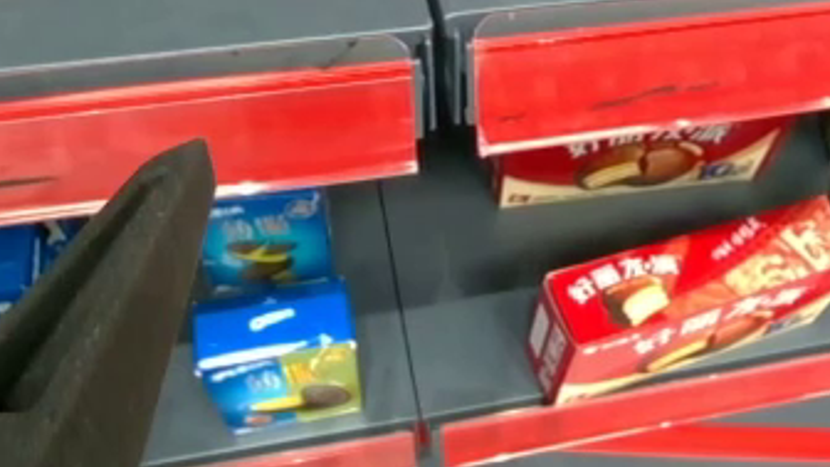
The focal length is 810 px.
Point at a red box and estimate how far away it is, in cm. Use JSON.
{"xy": [717, 154], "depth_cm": 73.1}
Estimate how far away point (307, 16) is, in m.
0.274
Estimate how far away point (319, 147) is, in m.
0.286
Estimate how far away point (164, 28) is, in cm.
26.4
